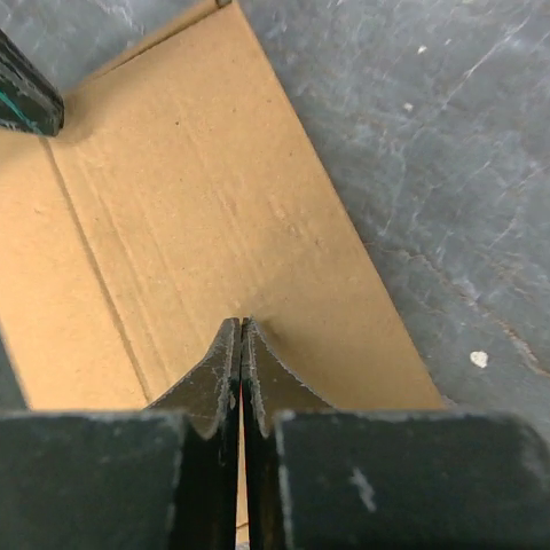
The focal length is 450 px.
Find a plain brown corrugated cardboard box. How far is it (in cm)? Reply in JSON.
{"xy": [181, 209], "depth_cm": 16.2}
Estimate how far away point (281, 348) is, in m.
0.15
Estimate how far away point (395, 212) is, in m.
0.20
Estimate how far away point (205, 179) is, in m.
0.16
